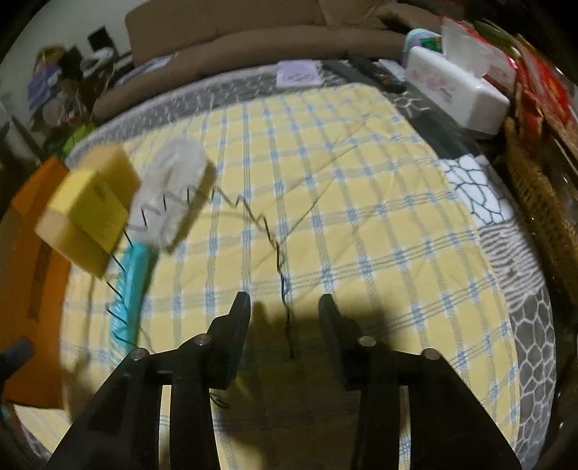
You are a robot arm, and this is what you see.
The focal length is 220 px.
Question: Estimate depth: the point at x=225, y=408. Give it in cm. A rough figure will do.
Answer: 11 centimetres

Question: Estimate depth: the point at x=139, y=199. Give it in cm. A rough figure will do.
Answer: 18 centimetres

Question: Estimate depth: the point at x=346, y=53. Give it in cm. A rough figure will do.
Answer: 65 centimetres

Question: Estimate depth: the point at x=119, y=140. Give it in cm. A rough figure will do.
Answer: 31 centimetres

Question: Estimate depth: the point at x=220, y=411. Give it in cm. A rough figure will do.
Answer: 11 centimetres

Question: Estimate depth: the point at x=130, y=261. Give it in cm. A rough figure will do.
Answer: 15 centimetres

